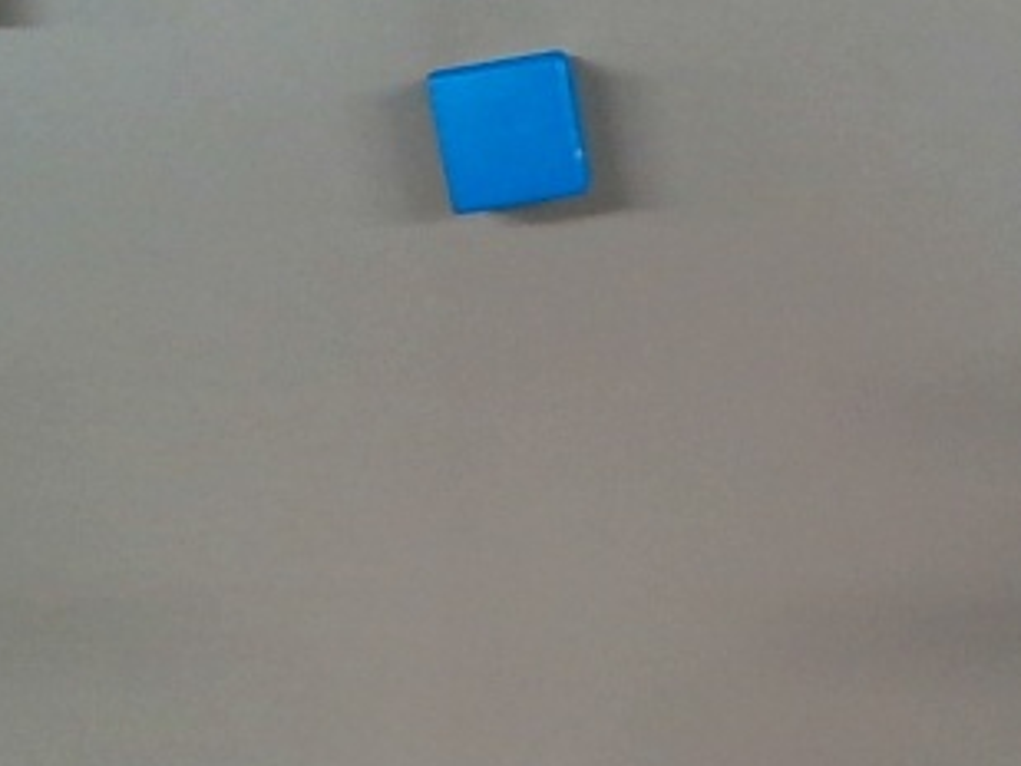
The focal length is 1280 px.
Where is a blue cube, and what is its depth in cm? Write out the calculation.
Pixel: (507, 130)
Edge pixels: (438, 147), (585, 122)
Apparent size = √((585 - 438)² + (147 - 122)²) = 149 px
Actual size ≈ 5.3 cm
Depth = focal length · actual size / apparent size = 1280 · 5.3 / 149 = 45.5 cm
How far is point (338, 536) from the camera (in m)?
0.56
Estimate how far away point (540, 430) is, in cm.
54.2
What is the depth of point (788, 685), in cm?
58.6
